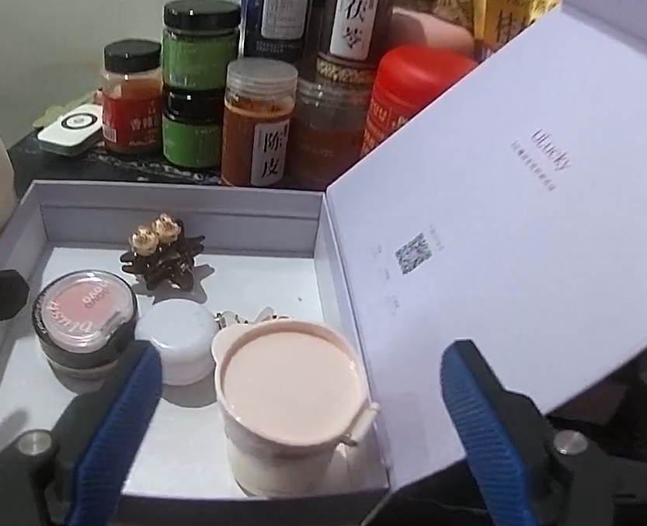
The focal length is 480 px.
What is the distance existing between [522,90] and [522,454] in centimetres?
23.5

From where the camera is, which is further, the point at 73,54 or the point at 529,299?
the point at 73,54

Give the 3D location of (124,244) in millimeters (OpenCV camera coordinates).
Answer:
(-155, -13, 350)

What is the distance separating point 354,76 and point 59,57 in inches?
17.13

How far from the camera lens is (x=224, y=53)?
390 mm

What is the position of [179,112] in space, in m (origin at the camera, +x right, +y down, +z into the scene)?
(-0.134, -0.140, 0.417)

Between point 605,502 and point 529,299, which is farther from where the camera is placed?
point 529,299

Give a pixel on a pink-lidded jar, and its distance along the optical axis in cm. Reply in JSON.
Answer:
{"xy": [290, 381], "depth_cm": 18.0}

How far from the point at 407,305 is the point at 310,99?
8.91 inches

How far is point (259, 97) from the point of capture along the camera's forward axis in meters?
0.361

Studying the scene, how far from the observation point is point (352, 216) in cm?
30.8

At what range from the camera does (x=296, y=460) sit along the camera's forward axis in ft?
0.578

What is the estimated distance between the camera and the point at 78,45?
526 millimetres

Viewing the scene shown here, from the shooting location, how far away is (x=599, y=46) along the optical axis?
0.222 m

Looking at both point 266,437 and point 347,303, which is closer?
point 266,437

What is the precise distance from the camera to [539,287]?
186mm

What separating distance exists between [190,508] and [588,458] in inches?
6.38

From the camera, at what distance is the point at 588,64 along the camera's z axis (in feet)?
0.730
